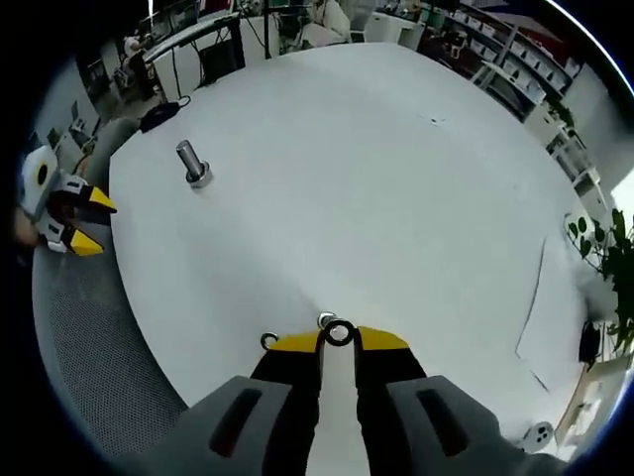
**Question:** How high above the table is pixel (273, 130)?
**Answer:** approximately 0.000 m

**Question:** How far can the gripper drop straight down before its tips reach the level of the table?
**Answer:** approximately 0.067 m

